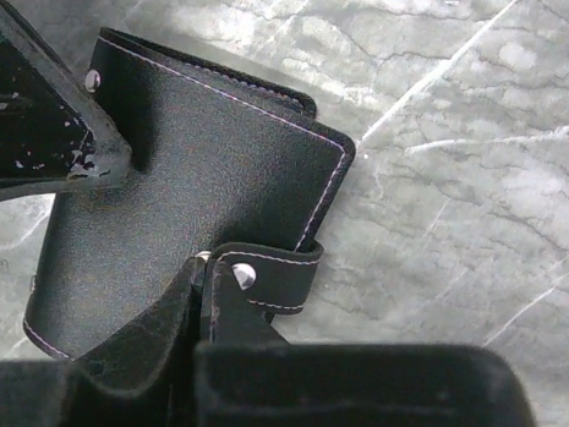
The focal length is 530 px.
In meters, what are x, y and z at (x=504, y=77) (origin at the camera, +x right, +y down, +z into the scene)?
(0.063, -0.039, 0.160)

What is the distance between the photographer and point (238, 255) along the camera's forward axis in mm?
152

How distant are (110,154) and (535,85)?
0.122 metres

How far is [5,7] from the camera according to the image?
0.372ft

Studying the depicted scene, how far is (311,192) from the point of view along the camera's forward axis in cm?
15.2

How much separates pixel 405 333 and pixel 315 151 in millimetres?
73

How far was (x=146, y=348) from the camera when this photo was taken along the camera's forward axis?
0.082 meters

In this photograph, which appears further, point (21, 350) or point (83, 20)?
point (21, 350)

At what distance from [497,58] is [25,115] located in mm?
130

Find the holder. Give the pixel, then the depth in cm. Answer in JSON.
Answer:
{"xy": [191, 186], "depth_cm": 15.7}

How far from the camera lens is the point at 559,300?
176mm

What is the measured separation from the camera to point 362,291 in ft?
0.590

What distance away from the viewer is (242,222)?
15.7 centimetres

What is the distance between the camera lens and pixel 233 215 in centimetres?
15.8

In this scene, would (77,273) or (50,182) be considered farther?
(77,273)

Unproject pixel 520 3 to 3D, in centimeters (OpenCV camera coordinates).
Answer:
(6.6, -5.9, 15.5)

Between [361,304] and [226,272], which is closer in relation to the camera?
[226,272]

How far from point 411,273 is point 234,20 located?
0.098 meters
